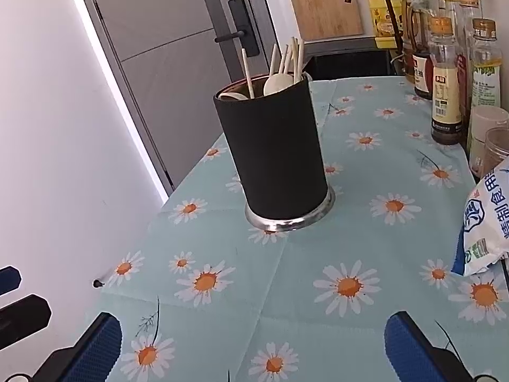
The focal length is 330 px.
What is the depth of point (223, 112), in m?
0.33
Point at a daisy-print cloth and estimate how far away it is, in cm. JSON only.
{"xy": [253, 374], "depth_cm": 26.1}
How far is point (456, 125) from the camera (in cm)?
42.0
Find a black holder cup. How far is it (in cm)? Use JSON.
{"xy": [270, 132], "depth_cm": 32.6}
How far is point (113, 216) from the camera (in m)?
1.75
